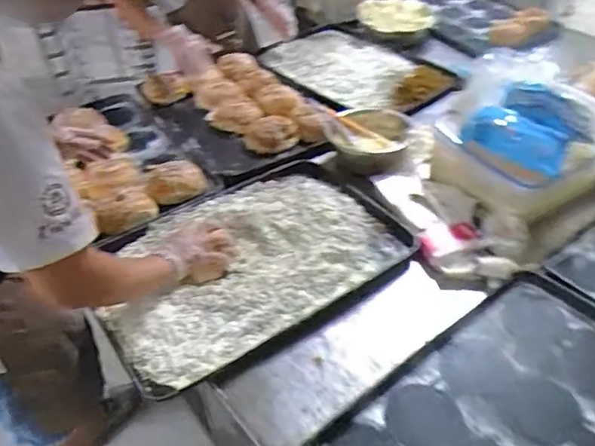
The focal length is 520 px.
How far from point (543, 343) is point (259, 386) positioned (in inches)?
18.96

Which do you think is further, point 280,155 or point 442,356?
point 280,155

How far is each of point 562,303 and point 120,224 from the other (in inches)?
33.71

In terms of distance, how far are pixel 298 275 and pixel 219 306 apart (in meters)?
0.16

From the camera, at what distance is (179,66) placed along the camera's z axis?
1.58m

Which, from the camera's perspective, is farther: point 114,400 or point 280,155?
point 114,400

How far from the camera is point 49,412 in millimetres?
890

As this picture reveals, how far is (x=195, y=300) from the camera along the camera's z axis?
0.92m

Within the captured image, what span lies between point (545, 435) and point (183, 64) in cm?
130.9

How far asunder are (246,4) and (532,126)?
3.382 ft

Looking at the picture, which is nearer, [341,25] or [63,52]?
[341,25]

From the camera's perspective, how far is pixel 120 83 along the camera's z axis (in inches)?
101.21

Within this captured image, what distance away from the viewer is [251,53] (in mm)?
1635

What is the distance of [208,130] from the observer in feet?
4.46

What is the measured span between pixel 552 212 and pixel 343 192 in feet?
1.45

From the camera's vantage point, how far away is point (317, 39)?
1.76 meters

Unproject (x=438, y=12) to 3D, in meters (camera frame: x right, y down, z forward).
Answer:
(0.517, -0.773, 1.916)

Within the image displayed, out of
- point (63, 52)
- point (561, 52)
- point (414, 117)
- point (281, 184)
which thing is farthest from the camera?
point (63, 52)

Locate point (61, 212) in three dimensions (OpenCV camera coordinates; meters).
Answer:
(-0.287, -0.013, 0.636)

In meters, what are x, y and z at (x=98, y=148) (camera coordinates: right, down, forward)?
(-0.389, -0.146, 1.020)

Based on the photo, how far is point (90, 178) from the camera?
1.14 metres

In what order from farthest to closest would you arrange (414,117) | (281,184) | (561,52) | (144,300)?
(561,52) > (414,117) > (281,184) > (144,300)

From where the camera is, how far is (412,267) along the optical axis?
3.275ft
